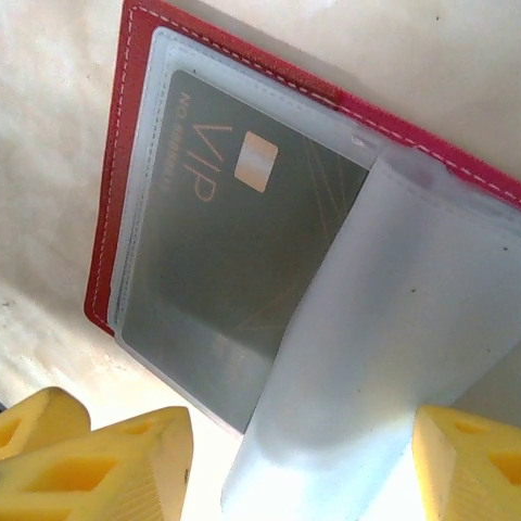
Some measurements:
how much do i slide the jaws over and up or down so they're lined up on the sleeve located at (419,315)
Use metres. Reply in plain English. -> To line the gripper up with the sleeve located at (419,315), it should move 0.022 m to the right and 0.028 m up.
